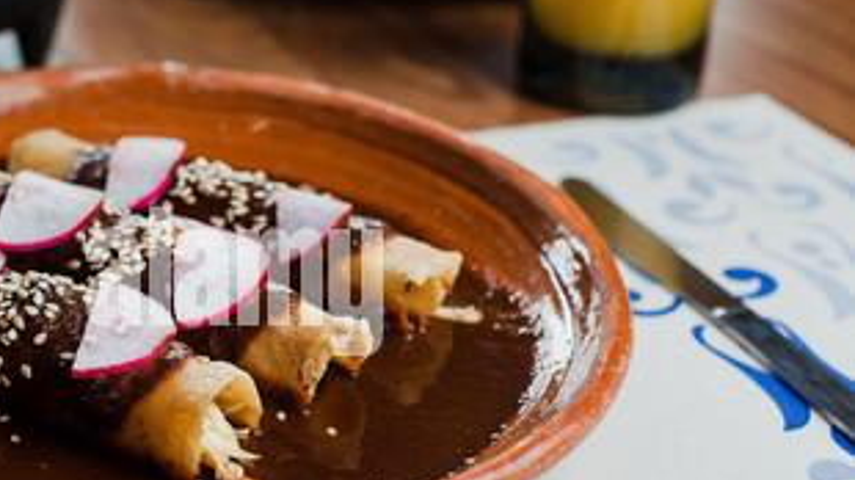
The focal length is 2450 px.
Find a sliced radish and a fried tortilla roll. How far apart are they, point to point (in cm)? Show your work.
Sliced radish: pixel (42, 213), depth ≈ 61.4 cm
Fried tortilla roll: pixel (257, 213), depth ≈ 63.2 cm
Gap in the image plane ≈ 5.4 cm
Depth gap = 63.2 - 61.4 = 1.8 cm
Total distance = √(gap in the image plane² + depth gap²) = √(5.4² + 1.8²) = 5.7 cm
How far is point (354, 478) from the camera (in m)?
0.54
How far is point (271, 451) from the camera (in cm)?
55.5
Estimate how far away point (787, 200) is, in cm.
71.4
